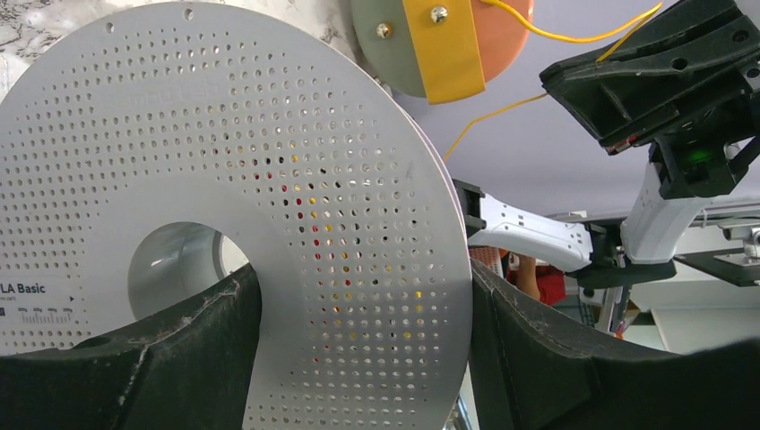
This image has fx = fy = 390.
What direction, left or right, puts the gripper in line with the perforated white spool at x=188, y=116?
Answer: left
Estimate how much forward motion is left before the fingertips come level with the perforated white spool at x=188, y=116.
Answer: 0.8 inches
